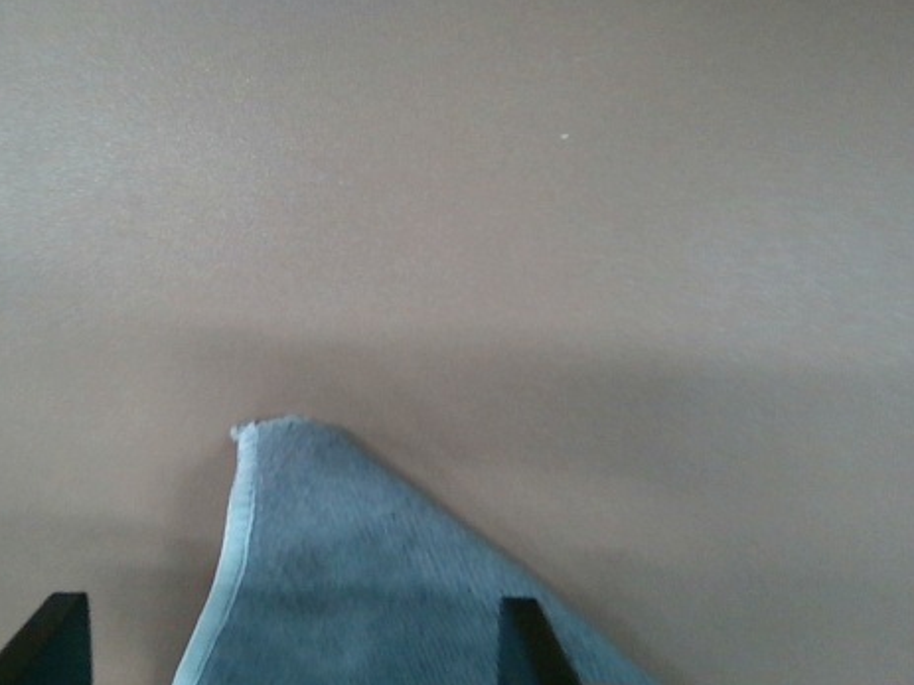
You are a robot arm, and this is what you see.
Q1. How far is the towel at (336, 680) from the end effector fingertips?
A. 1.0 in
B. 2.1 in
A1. B.

